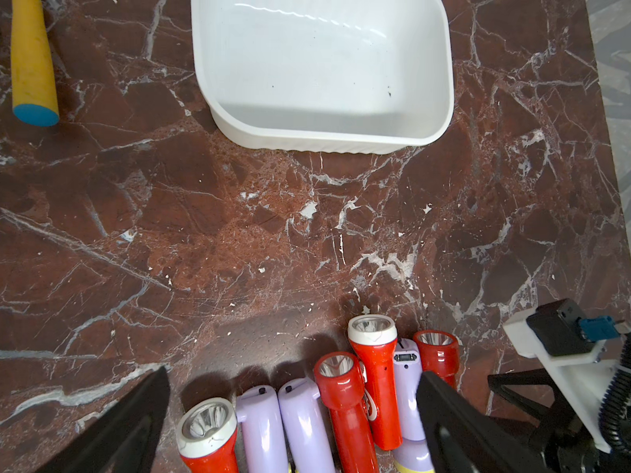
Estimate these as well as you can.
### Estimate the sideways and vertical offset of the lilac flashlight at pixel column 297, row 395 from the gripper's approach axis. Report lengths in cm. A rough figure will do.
right by 1, down by 14

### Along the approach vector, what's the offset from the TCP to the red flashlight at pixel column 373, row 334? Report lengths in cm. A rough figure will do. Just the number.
12

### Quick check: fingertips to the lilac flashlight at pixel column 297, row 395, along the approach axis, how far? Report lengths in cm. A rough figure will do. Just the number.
9

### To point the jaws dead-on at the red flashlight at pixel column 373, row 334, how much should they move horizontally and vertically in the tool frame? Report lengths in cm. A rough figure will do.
right by 8, down by 10

